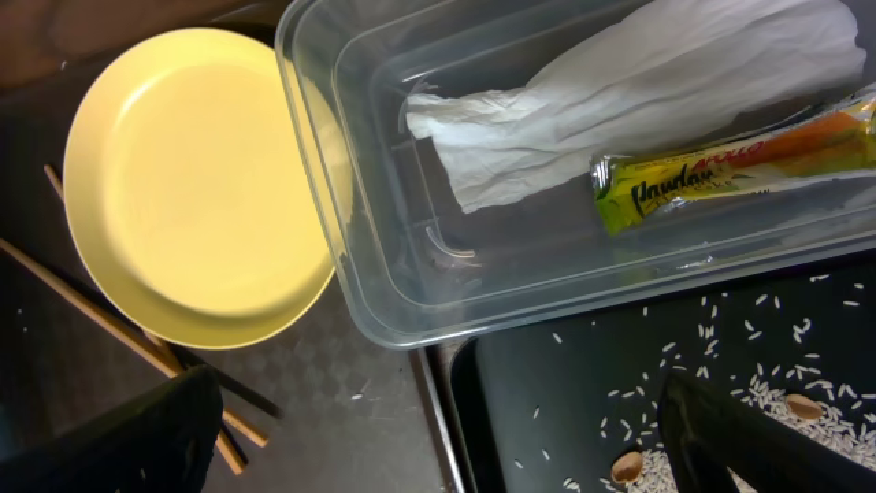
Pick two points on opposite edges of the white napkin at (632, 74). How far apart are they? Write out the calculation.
Physical size ~ 6.4 cm
Edge pixels: (614, 25), (660, 149)
Apparent size = sqrt((660 - 614)**2 + (149 - 25)**2) = 132 px
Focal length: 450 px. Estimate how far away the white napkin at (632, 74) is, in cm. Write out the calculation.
Distance = focal length * physical size / apparent size = 450 * 6.4 / 132 = 21.8 cm
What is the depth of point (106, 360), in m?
0.30
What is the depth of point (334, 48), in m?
0.18
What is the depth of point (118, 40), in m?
0.28
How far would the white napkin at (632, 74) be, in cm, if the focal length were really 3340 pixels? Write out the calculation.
Distance = focal length * physical size / apparent size = 3340 * 6.4 / 132 = 161.9 cm
